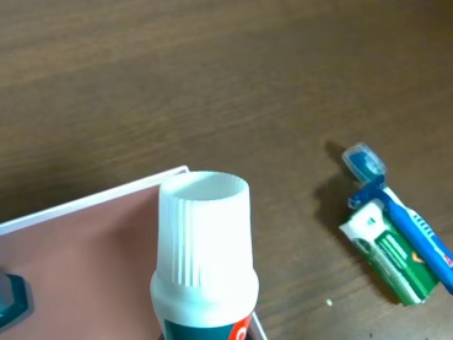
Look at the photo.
> Tell me the width of the round white cap located at (204,247) in the real world.
(A) 31 mm
(B) 60 mm
(C) 16 mm
(D) 114 mm
C
